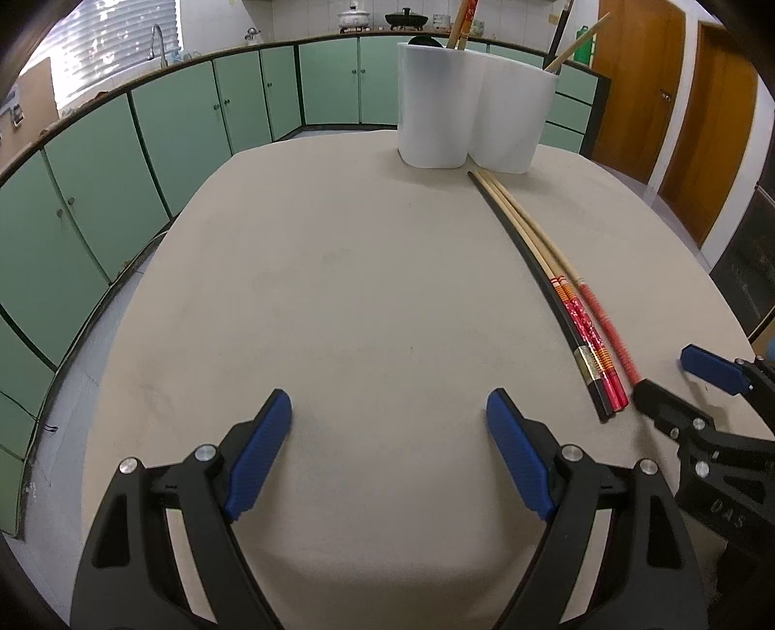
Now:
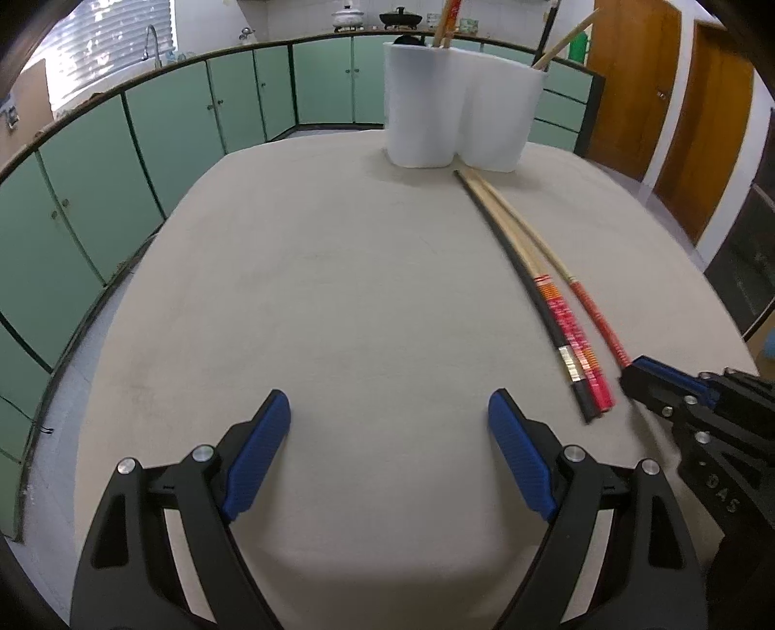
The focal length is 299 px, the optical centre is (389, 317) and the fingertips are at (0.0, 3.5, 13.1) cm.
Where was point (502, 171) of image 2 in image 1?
[514, 173]
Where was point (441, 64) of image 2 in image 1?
[456, 65]
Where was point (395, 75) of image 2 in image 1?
[410, 76]
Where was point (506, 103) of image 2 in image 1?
[520, 106]
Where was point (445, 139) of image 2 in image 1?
[458, 141]
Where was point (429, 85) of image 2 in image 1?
[444, 86]
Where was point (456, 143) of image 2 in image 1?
[469, 145]
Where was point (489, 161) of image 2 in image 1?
[502, 163]
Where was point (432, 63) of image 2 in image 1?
[447, 64]
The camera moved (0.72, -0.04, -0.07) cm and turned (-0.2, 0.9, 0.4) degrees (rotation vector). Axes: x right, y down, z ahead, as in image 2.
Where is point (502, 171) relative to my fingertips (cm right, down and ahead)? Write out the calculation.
In image 1: (514, 173)
Lens distortion: too large to triangulate
Depth: about 26.9 cm
Right of the camera: about 11.8 cm
Down from the camera: about -15.3 cm
From the fingertips = (right, down, depth) - fingertips = (11.8, -15.3, 26.9) - (0.0, 3.5, 13.1) = (11.8, -18.8, 13.8) cm
Between the fingers? no
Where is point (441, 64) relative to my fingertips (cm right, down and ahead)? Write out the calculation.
In image 1: (456, 65)
Lens distortion: too large to triangulate
Depth: about 16.9 cm
Right of the camera: about 4.0 cm
Down from the camera: about -20.0 cm
From the fingertips = (right, down, depth) - fingertips = (4.0, -20.0, 16.9) - (0.0, 3.5, 13.1) = (4.0, -23.5, 3.8) cm
Between the fingers? no
